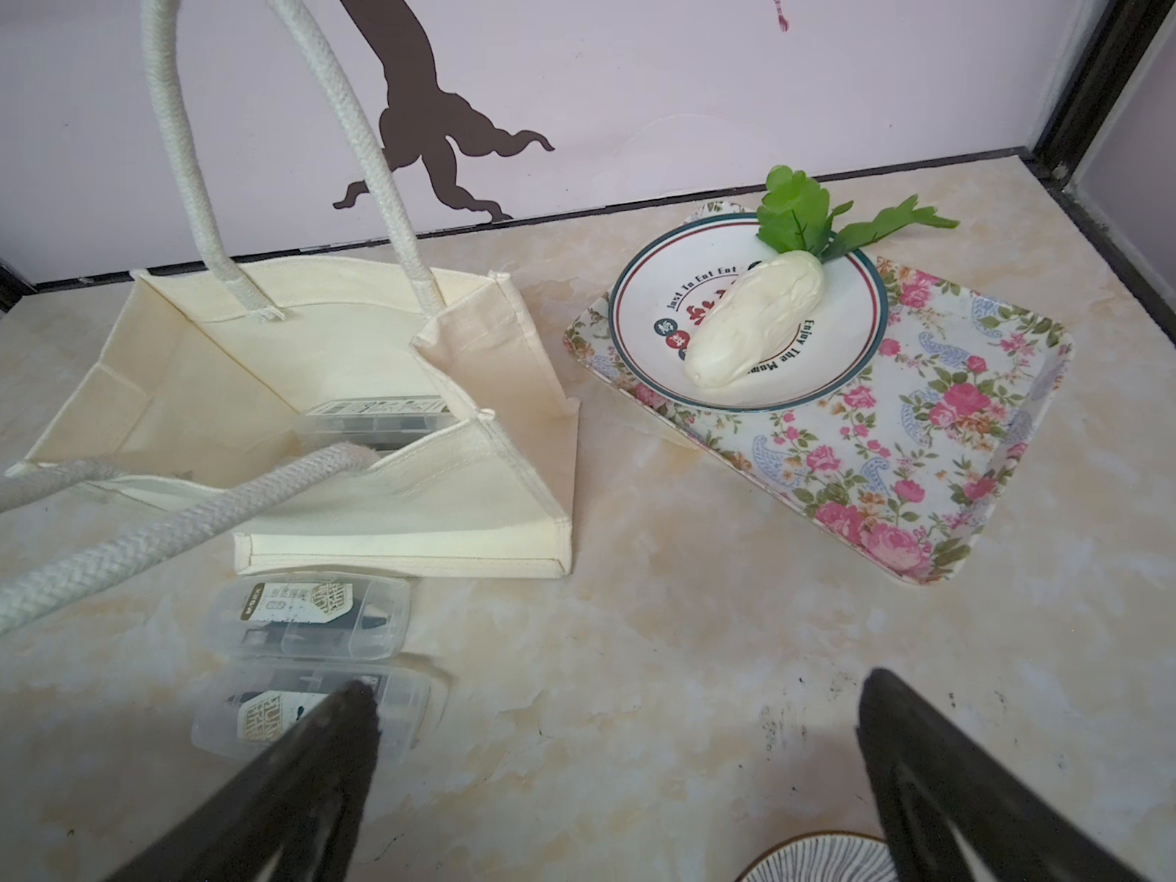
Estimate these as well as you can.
Q: 2 cm of clearance, enough for the white radish at pixel column 750, row 323? Write 1 for yes and 0 for no.
A: 0
Q: Where along the depth axis is the plate at pixel column 672, row 283, counting from the camera? Round it. Answer in a sentence.
A: The image puts the plate at pixel column 672, row 283 at a depth of 41 cm.
Q: Give an estimate of the overall length of the white radish at pixel column 750, row 323. Round it. Answer in a sentence.
A: The true length of the white radish at pixel column 750, row 323, not its pixel size, is 12 cm.
